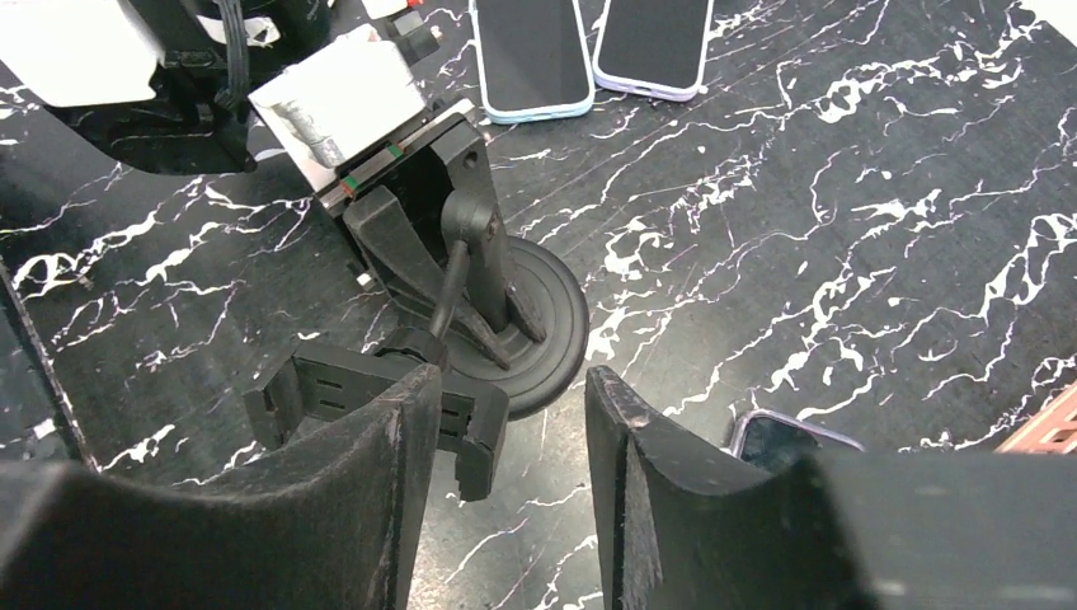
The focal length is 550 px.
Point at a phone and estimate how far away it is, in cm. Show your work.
Location: (536, 81)
Opposite edges: (478, 63), (586, 51)
Span in pixels = √((586 - 478)² + (63 - 51)²) = 109 px
Physical span ≈ 7.5 cm
Depth = focal length × physical span / span in pixels = 550 × 7.5 / 109 = 37.8 cm
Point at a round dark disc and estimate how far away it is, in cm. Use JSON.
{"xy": [548, 361], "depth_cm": 31.4}
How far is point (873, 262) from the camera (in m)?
0.351
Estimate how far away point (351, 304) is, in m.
0.337
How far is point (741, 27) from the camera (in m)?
0.403
